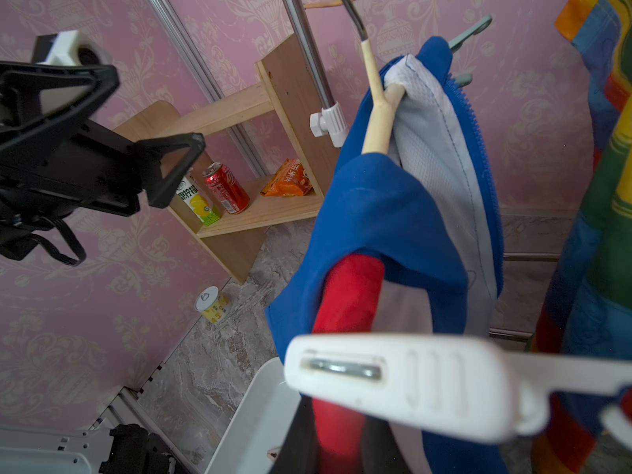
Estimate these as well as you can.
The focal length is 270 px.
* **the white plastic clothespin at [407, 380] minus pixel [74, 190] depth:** -16.0 centimeters
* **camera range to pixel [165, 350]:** 84.7 centimeters
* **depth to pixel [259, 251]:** 93.1 centimeters
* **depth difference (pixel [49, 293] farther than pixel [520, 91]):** 18.1 centimeters
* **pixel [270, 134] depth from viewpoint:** 86.7 centimeters
